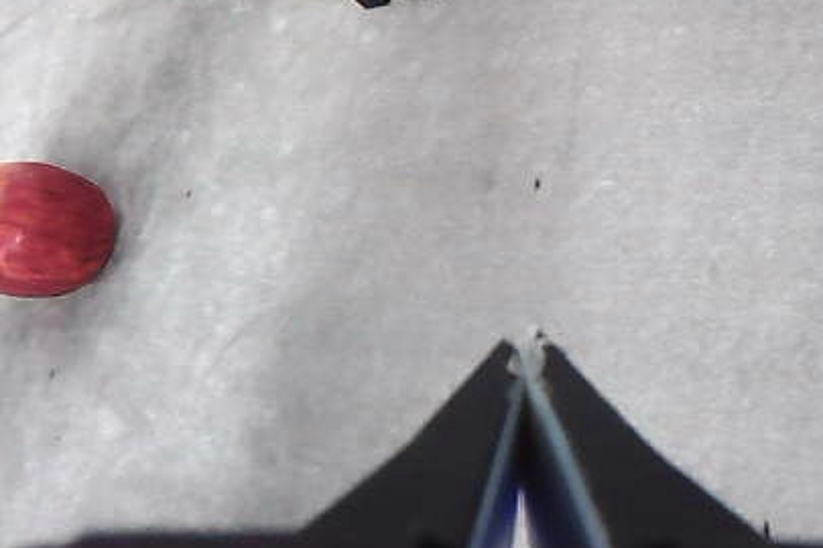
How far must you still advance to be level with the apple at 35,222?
approximately 0.314 m
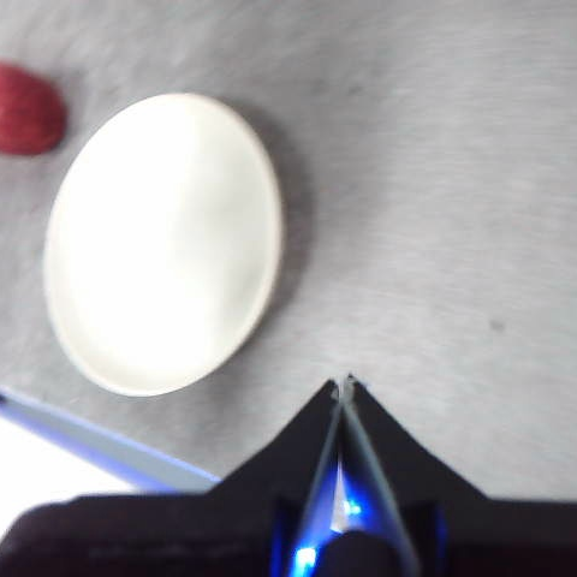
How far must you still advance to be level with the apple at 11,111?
approximately 0.309 m
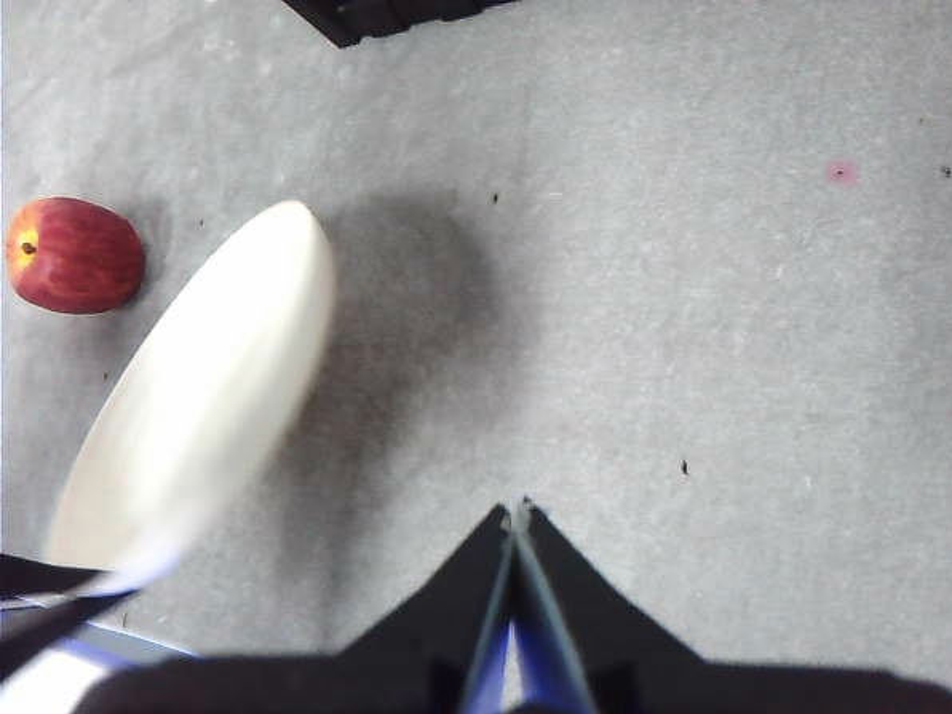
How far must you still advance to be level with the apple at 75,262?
approximately 0.316 m
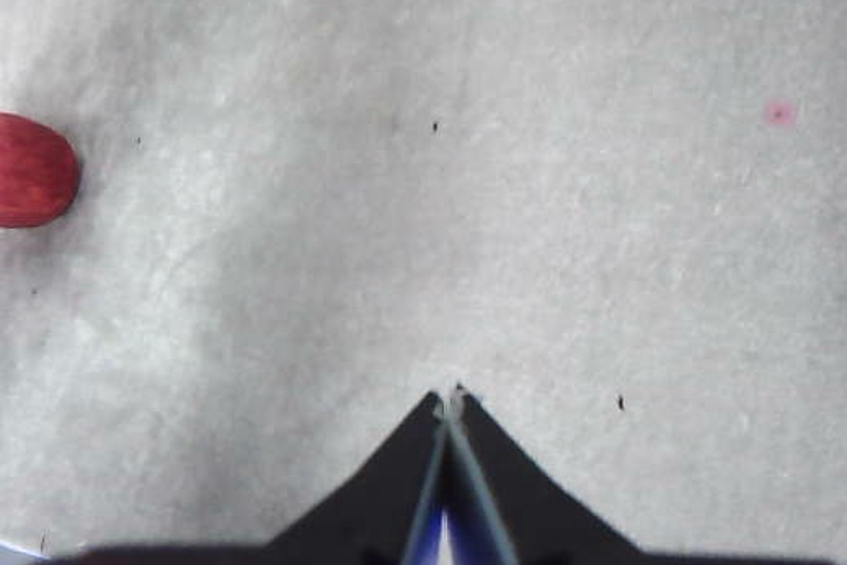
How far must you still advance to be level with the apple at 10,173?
approximately 0.316 m
